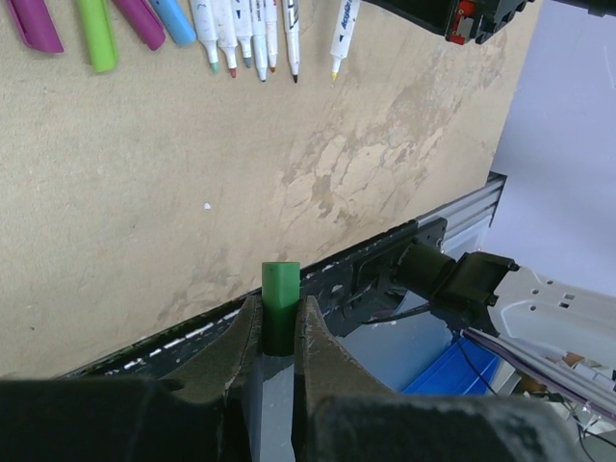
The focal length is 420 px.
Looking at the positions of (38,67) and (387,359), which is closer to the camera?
(38,67)

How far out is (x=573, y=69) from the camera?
599 millimetres

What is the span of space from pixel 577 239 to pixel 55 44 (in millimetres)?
732

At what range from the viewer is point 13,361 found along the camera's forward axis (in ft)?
0.819

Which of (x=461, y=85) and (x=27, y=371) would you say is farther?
(x=461, y=85)

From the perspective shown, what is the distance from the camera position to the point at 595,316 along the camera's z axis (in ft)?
1.189

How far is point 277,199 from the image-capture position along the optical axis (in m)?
0.355

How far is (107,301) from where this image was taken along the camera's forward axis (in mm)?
278

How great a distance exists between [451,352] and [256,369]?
0.877 meters

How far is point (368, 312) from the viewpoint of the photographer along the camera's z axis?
544mm

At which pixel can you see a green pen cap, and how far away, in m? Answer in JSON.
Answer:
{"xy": [282, 290], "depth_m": 0.129}

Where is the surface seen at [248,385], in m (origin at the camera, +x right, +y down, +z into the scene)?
(-0.010, 0.027, 0.072)

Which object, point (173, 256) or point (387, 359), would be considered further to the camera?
point (387, 359)

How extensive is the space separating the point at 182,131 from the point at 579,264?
67.1cm

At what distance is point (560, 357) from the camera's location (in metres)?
0.714

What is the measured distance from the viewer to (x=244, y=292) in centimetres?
37.3

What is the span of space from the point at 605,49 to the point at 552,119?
0.111 metres

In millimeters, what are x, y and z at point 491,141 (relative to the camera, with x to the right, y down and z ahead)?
(279, -135, 630)
